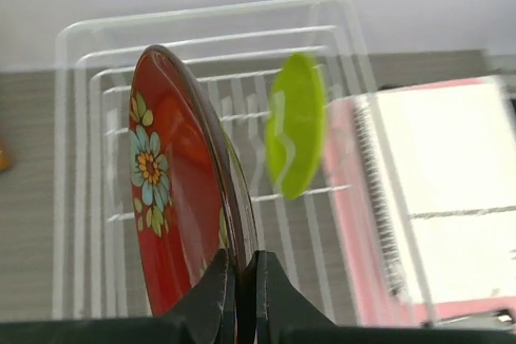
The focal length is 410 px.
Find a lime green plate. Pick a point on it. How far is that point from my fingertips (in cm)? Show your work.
Where the fingertips would meet: pixel (249, 261), depth ≈ 14.9 cm
Lime green plate: pixel (295, 125), depth ≈ 41.1 cm
Forward = object depth − fingertip depth = 41.1 − 14.9 = 26.2 cm
Right of the fingertips ≈ 4.2 cm
Down from the fingertips ≈ -10.4 cm
Straight-line distance = √(forward² + right² + down²) = √(26.2² + 4.2² + (-10.4)²) = 28.5 cm
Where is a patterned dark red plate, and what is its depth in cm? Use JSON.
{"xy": [193, 211], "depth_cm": 18.8}
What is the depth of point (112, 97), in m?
0.53
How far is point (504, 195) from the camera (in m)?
0.47
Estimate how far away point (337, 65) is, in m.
0.55
